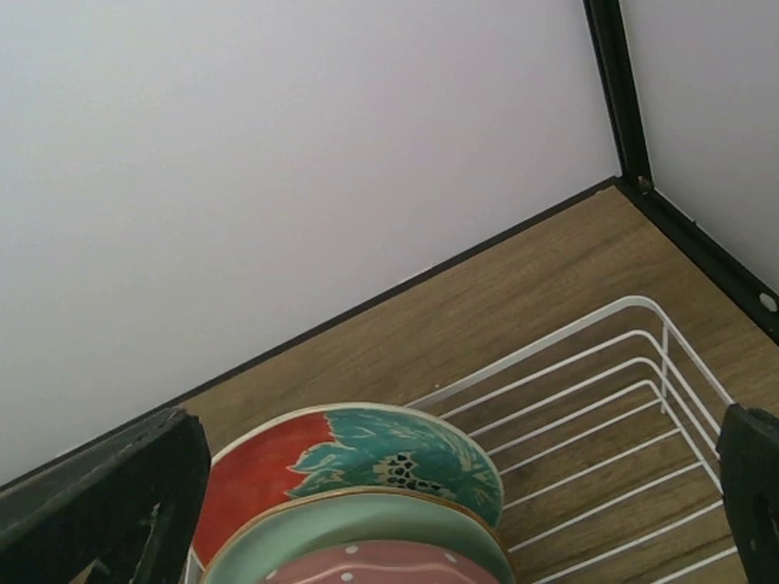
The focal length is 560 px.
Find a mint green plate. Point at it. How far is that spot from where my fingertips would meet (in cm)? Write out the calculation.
Where the fingertips would meet: pixel (461, 443), depth ≈ 9.5 cm
Mint green plate: pixel (299, 527), depth ≈ 31.7 cm
Ahead = object depth - fingertip depth = 31.7 - 9.5 = 22.2 cm
Right of the fingertips ≈ -9.0 cm
Down from the fingertips ≈ 13.0 cm
Distance = sqrt(ahead^2 + right^2 + down^2) = sqrt(22.2^2 + (-9.0)^2 + 13.0^2) = 27.3 cm
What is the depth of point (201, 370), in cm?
75.1
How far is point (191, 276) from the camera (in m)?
0.671
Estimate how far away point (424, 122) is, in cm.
64.4
